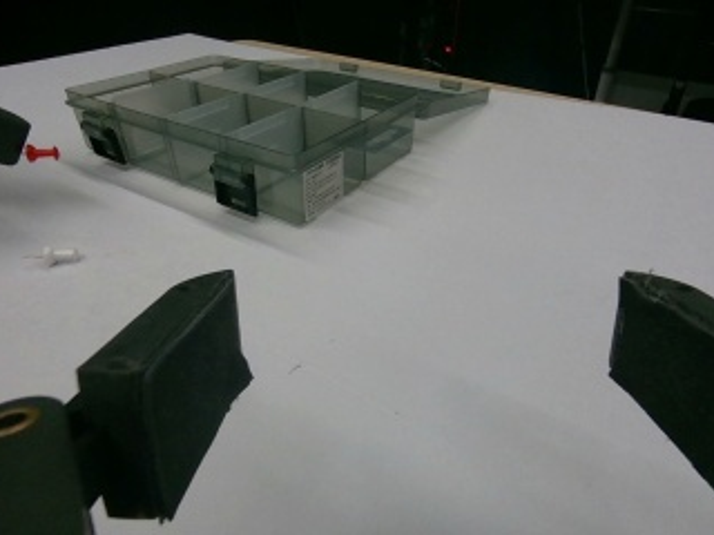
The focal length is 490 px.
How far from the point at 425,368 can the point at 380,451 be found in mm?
38

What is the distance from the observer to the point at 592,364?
0.591 ft

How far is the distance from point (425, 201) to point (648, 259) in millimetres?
123

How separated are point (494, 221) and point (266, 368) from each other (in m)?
0.15

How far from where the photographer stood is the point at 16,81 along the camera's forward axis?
48.7 centimetres

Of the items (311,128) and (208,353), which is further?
(311,128)

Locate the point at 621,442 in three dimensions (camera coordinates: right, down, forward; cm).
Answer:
(8.6, 5.7, 15.2)

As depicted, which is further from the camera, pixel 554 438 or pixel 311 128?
pixel 311 128

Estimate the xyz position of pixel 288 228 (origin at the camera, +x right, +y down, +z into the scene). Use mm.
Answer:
(-36, -21, 263)

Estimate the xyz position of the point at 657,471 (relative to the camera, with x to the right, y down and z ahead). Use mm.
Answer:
(93, 63, 144)

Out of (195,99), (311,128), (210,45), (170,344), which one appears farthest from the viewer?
(210,45)

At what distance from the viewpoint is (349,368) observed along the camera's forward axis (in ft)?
0.59

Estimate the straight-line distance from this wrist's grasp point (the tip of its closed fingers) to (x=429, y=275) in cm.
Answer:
11.8

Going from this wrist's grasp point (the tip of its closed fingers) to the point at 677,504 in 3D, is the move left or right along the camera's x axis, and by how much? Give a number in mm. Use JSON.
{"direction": "right", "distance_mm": 78}

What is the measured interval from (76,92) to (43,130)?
0.09m

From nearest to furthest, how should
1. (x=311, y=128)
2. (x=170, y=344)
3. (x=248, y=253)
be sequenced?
(x=170, y=344) → (x=248, y=253) → (x=311, y=128)

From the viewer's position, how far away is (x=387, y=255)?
0.790 feet

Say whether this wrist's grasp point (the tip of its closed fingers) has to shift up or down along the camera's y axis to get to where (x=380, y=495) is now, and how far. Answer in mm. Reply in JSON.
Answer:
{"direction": "down", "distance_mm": 61}

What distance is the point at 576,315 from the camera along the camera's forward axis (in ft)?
0.66

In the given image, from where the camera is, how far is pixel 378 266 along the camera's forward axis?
0.23 m

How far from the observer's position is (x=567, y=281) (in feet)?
0.73

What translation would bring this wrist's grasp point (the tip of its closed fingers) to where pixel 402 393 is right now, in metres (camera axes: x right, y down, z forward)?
(0.001, 0.038, 0.060)

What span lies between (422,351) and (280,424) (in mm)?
60

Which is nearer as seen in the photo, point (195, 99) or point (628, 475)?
point (628, 475)

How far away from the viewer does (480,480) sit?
0.14 meters

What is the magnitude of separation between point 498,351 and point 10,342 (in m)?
0.19

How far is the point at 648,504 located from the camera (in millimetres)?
136
